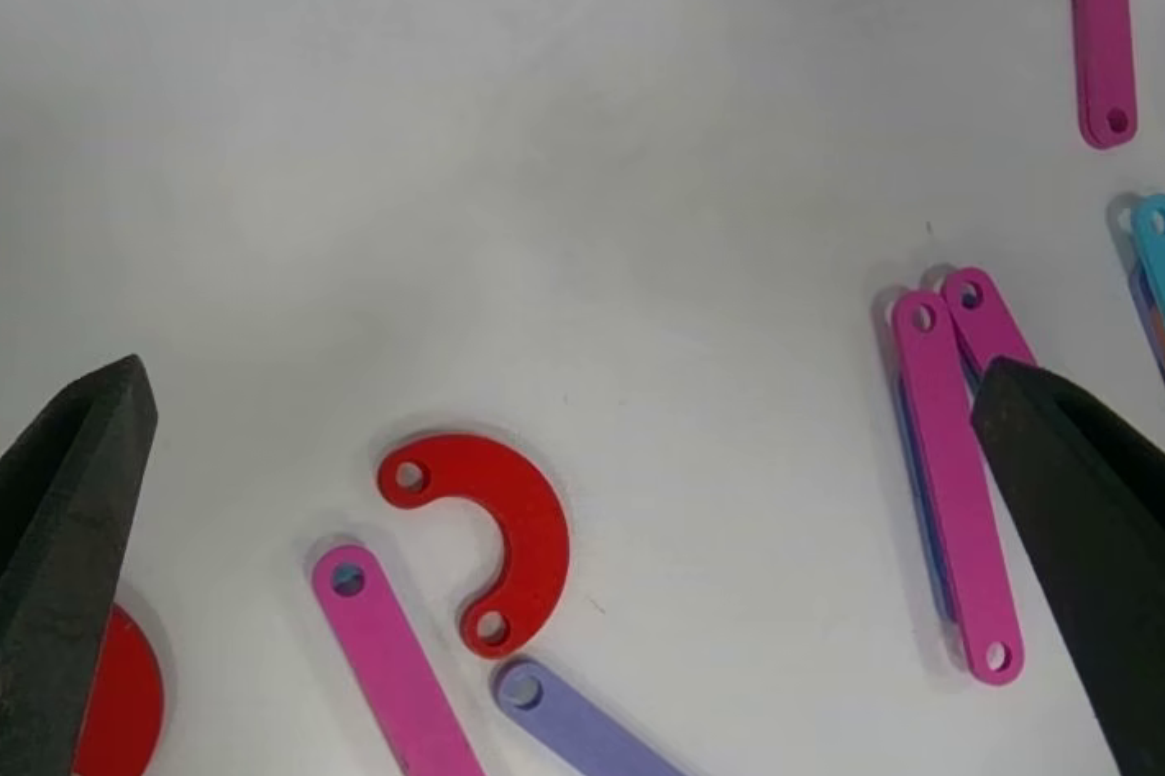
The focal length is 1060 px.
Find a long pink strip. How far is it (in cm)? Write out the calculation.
Position in the image: (934, 392)
Opposite edges: (913, 292), (998, 685)
Apparent span = √((998 − 913)² + (685 − 292)²) = 402 px
Physical span ≈ 13.0 cm
Depth = focal length × physical span ÷ apparent span = 1060 × 13.0 ÷ 402 = 34.3 cm
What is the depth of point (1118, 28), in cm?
37.0
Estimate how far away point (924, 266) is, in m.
0.356
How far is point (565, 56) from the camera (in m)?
0.334
